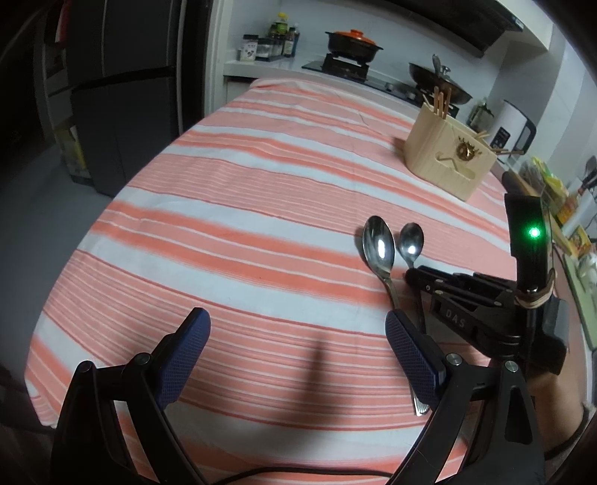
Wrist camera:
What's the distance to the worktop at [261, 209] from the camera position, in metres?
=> Its depth is about 0.241 m.
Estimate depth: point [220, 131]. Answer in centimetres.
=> Estimated at 33.7 cm.
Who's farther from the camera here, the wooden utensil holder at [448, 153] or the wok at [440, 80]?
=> The more distant is the wok.
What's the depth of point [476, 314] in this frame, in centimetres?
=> I'd estimate 11.4 cm.
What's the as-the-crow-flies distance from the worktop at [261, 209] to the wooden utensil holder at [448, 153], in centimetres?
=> 34.0 cm
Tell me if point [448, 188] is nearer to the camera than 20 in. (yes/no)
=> yes
